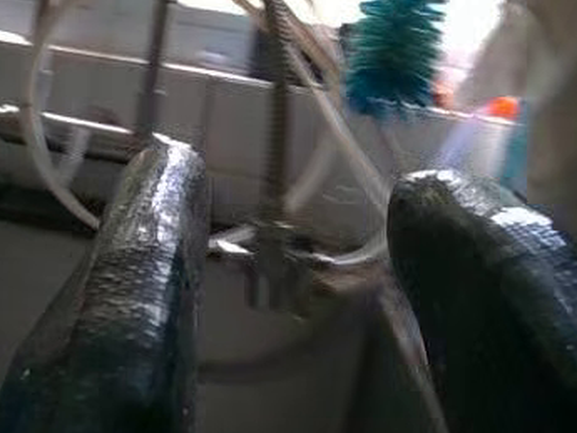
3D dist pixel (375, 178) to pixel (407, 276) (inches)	15.8
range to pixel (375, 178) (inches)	19.5
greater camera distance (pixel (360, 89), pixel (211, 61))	pixel (211, 61)
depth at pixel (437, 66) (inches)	16.3
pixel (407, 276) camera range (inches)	3.9
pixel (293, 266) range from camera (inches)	16.7
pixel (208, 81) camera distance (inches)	21.6
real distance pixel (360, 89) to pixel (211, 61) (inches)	9.3
